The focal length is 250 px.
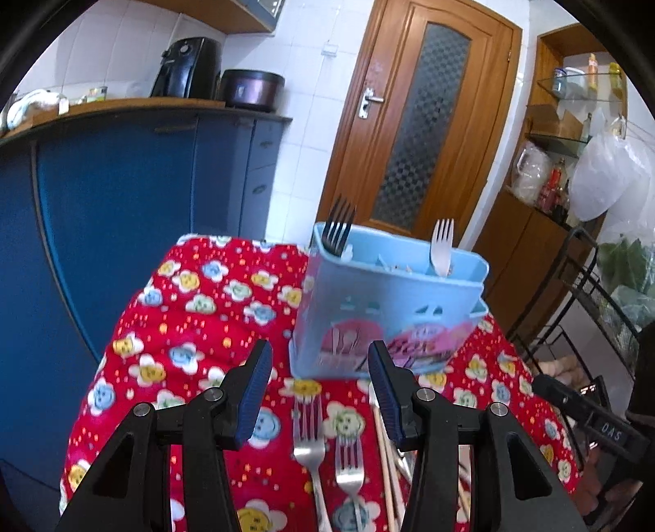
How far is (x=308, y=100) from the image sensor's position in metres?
1.098

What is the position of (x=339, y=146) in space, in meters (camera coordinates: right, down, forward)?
(0.090, -0.711, 1.209)

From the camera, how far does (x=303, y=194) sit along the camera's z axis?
1402 millimetres

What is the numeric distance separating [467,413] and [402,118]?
1.396 meters

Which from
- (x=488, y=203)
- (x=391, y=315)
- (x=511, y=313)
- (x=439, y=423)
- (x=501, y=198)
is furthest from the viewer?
(x=488, y=203)

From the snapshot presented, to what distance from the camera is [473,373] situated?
26.4 centimetres

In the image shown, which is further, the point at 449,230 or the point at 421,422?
the point at 449,230

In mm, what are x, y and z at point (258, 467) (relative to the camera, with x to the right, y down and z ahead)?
(-49, 143, 151)

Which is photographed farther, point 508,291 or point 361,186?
point 361,186

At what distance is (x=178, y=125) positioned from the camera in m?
0.452

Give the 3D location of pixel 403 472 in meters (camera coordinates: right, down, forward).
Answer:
(0.068, 0.163, 0.161)

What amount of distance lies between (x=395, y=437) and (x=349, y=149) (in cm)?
137.4

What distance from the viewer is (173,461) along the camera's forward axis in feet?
0.423

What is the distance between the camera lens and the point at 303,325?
8.16 inches

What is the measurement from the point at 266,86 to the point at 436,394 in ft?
4.029

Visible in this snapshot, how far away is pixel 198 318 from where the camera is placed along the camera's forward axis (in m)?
0.260

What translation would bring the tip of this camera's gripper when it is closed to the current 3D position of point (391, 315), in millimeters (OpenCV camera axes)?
(54, -8, 59)

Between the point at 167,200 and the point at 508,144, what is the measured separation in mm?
1602

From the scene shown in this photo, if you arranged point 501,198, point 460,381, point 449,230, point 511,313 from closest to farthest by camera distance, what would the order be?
point 449,230, point 460,381, point 511,313, point 501,198

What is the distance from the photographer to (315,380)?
0.231 meters

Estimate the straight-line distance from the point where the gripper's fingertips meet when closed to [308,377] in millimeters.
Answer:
120

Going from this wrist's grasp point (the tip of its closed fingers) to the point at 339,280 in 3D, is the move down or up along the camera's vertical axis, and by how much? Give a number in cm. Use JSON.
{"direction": "up", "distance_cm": 3.5}

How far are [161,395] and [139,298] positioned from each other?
0.508 ft

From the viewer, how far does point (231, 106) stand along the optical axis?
2.876 feet

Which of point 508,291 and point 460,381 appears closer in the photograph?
point 460,381

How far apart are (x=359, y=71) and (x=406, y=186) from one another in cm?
69.5

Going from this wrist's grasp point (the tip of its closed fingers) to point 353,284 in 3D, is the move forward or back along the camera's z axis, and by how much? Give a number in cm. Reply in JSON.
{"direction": "forward", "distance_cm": 4.1}
